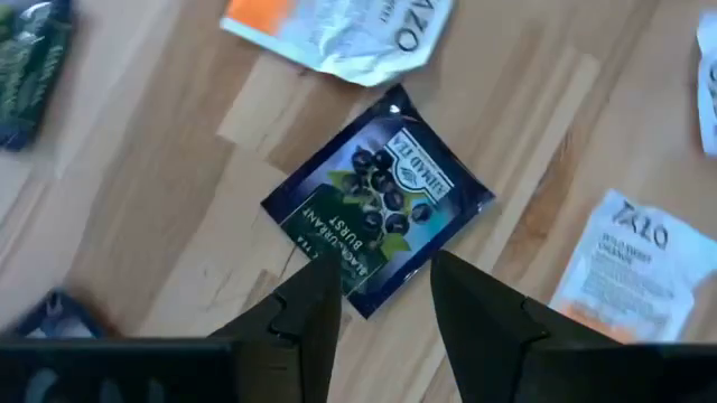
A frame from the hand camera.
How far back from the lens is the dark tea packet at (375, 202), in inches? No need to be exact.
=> 6 in
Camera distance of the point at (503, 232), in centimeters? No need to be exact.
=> 16 cm
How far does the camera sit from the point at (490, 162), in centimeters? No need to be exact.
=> 16 cm
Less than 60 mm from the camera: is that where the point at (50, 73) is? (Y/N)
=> N
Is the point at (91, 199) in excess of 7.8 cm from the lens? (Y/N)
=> Y
